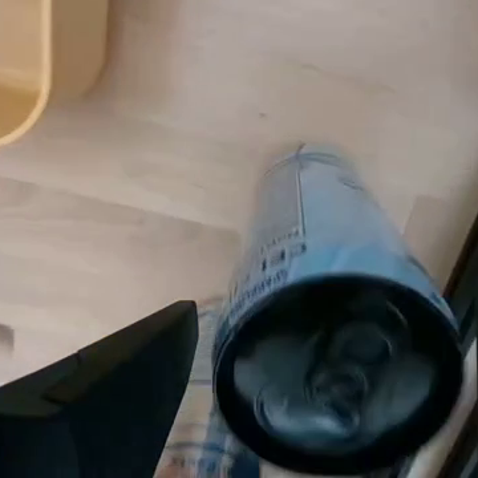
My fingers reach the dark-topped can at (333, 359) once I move 0 cm left, 1 cm down and 1 cm back.
